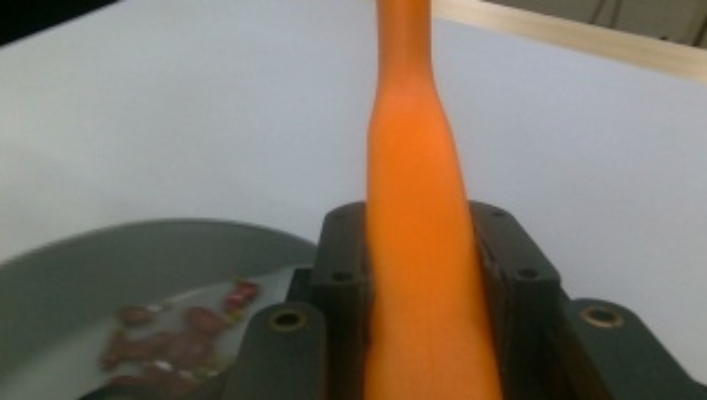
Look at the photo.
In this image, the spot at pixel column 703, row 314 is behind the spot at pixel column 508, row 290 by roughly 107 millimetres.
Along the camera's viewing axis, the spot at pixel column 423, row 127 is 132 millimetres out.
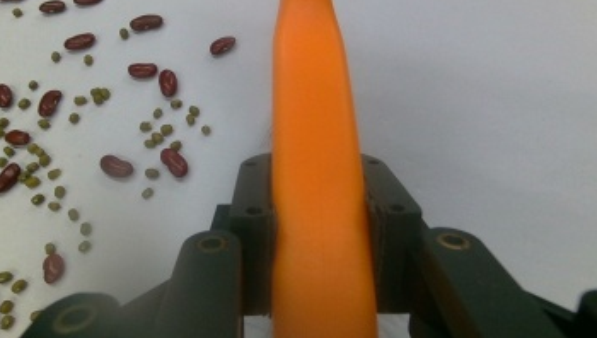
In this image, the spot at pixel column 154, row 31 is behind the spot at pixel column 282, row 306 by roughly 124 millimetres.
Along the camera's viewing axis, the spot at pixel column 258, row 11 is 204 millimetres out.
